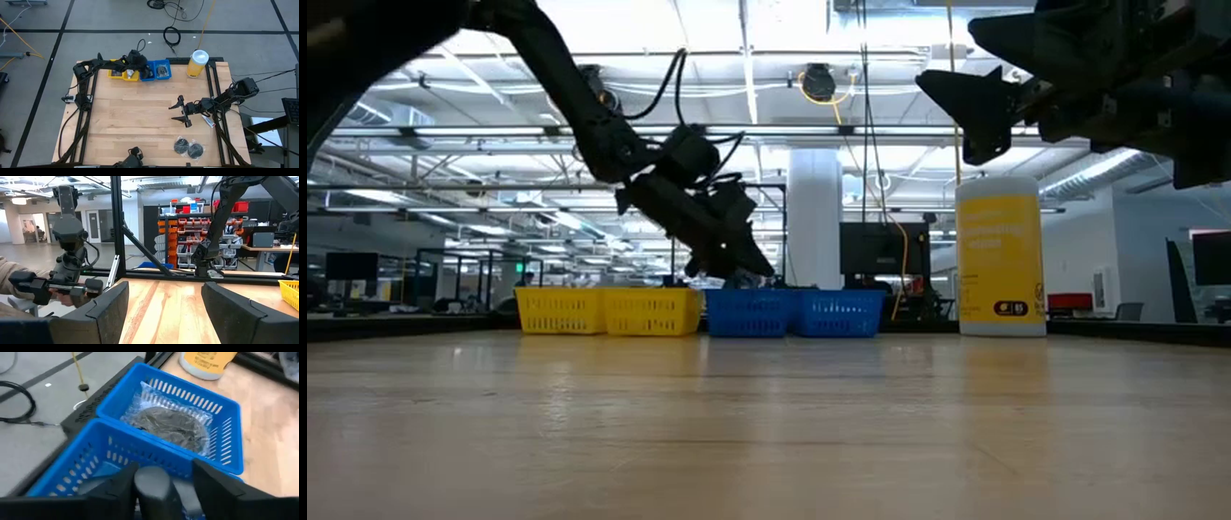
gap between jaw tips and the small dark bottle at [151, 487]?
approximately 36 millimetres
